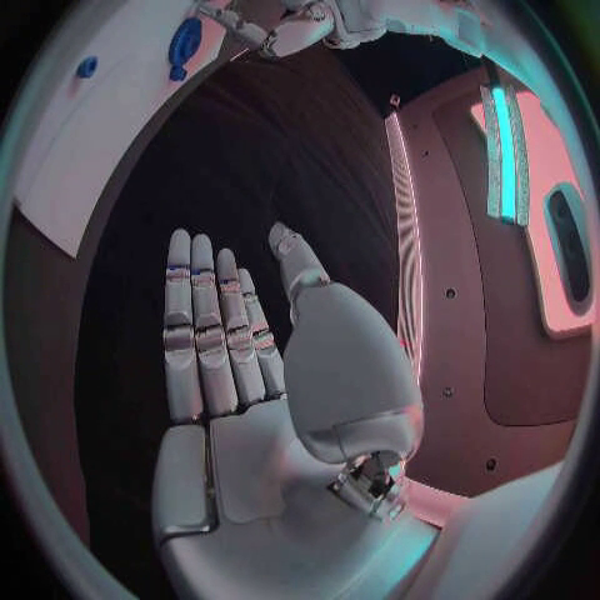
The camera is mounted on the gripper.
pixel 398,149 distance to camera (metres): 1.85
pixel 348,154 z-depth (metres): 1.21
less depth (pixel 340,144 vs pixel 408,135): pixel 340,144
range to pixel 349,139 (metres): 1.25
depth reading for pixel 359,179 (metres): 1.28
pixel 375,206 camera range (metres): 1.42
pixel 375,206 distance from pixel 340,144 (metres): 0.58
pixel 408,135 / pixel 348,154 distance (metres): 1.59
